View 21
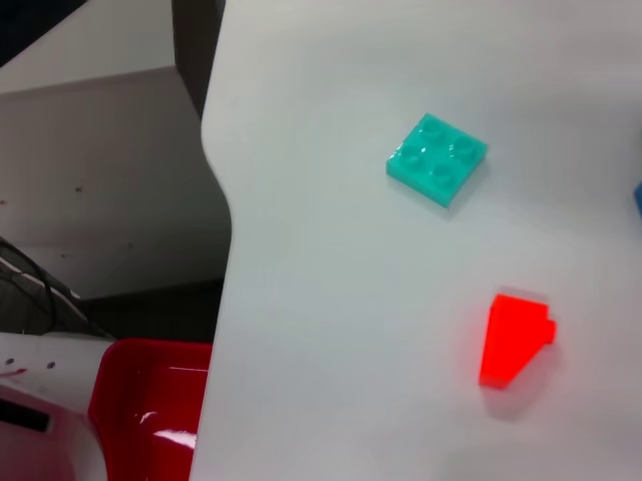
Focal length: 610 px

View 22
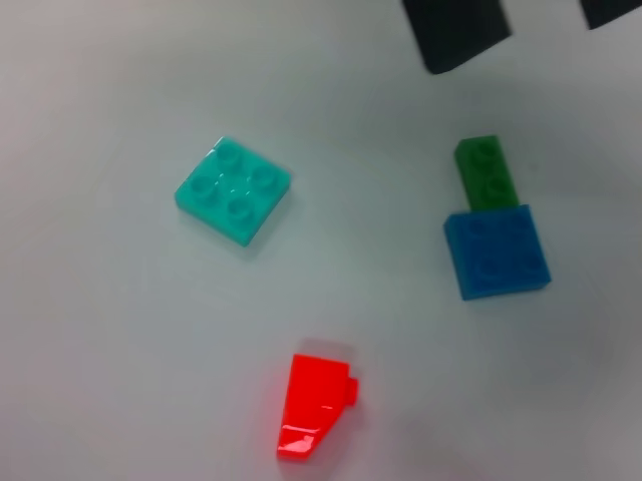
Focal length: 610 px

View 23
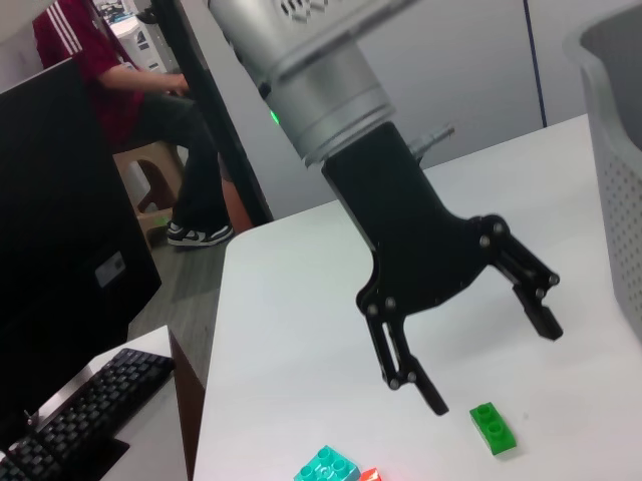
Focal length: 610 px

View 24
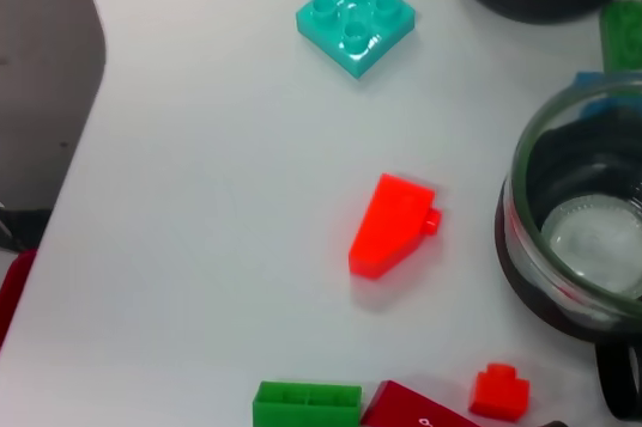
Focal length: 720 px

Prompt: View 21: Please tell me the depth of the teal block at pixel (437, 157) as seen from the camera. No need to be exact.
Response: 255 mm.

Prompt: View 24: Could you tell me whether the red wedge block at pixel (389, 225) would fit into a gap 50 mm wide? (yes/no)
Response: Yes.

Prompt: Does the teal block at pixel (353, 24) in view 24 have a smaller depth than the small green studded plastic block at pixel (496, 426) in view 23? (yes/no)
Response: Yes.

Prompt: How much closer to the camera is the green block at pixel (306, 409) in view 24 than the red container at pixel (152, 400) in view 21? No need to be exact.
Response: 516 mm.

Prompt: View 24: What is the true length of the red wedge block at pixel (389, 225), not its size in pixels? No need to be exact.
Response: 34 mm.

